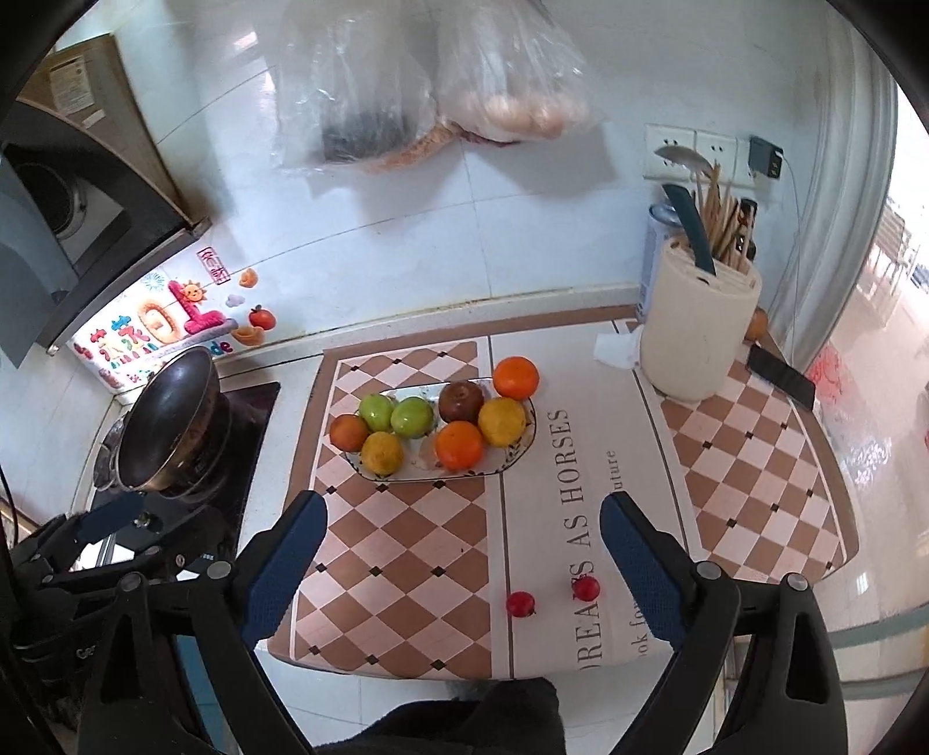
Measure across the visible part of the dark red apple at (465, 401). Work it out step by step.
Actual size ≈ 6.1 cm
Edges: (438, 401), (483, 402)
Size in pixels = sqrt((483 - 438)^2 + (402 - 401)^2) = 45 px
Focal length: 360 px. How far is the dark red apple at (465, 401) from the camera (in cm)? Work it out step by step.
Distance = focal length * actual size / size in pixels = 360 * 6.1 / 45 = 48.8 cm
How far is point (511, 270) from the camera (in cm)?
57.2
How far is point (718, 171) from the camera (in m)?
0.276
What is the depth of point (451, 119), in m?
0.332
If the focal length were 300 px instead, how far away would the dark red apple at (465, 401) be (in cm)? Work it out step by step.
Distance = focal length * actual size / size in pixels = 300 * 6.1 / 45 = 40.7 cm
